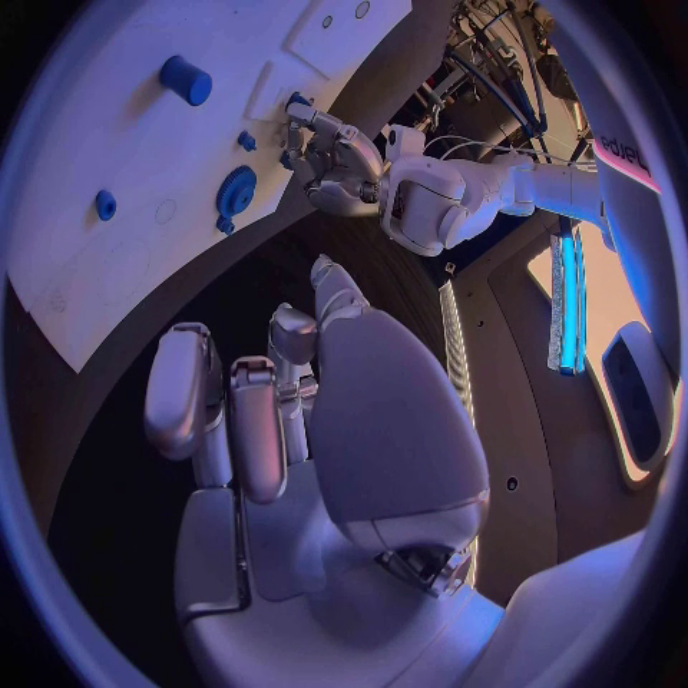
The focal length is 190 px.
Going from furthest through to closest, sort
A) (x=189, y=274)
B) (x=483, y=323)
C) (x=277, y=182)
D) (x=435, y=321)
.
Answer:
(x=435, y=321) > (x=483, y=323) > (x=277, y=182) > (x=189, y=274)

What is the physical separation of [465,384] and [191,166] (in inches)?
78.75

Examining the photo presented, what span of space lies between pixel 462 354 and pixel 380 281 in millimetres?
1092

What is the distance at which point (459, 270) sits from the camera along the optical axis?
2398 millimetres

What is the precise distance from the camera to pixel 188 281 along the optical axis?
0.249 meters

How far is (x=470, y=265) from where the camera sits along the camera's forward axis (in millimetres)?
2301

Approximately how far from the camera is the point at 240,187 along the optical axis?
18.8cm

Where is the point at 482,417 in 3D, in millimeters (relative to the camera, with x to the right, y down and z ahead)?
(1171, 486, 1283)

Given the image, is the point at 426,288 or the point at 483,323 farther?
the point at 426,288

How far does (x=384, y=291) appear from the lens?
1492 millimetres

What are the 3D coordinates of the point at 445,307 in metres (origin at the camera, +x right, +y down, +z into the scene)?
(1.412, -0.388, 2.336)

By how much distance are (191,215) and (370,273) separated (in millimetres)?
1375

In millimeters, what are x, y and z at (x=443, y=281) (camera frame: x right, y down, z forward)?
(1508, -719, 2500)

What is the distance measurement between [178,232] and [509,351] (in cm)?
208.0

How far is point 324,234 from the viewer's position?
47.03 inches

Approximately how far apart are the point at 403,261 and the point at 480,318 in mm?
1011

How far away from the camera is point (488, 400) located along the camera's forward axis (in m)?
1.312

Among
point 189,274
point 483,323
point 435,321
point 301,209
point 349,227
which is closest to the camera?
point 189,274

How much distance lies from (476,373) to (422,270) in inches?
54.87

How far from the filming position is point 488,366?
146.1 centimetres

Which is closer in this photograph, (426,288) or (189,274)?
(189,274)

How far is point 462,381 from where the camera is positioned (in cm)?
160.4

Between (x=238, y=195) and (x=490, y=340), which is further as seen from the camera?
(x=490, y=340)
